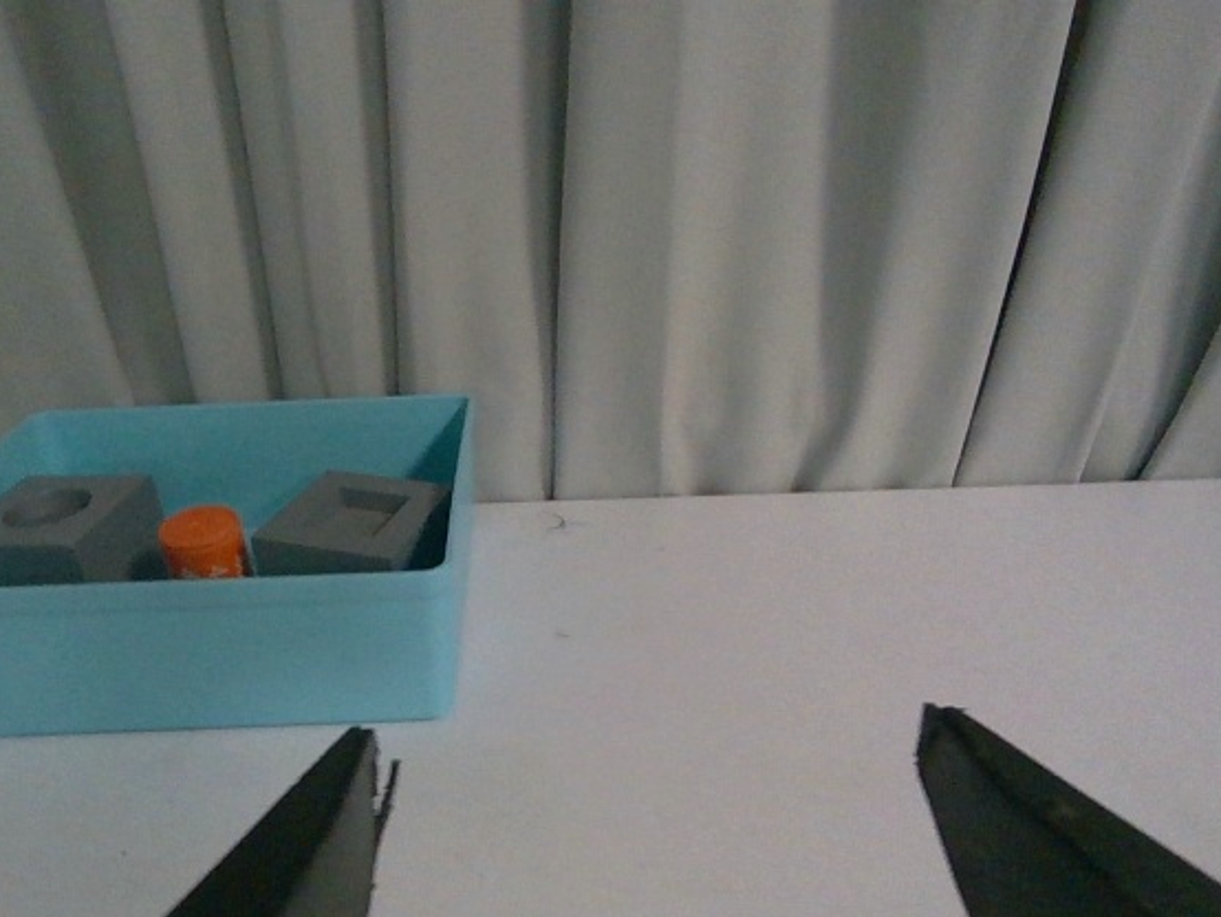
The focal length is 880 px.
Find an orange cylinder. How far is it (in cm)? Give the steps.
Pixel: (203, 538)
Endpoints: (162, 545), (243, 539)
Size in pixels = √((243 - 162)² + (545 - 539)²) = 81 px
Actual size ≈ 4.4 cm
Distance = focal length × actual size / size in pixels = 880 × 4.4 / 81 = 47.8 cm
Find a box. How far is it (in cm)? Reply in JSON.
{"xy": [336, 649], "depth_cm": 45.2}
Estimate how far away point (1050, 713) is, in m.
0.483
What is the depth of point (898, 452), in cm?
69.2
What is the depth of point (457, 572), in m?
0.458
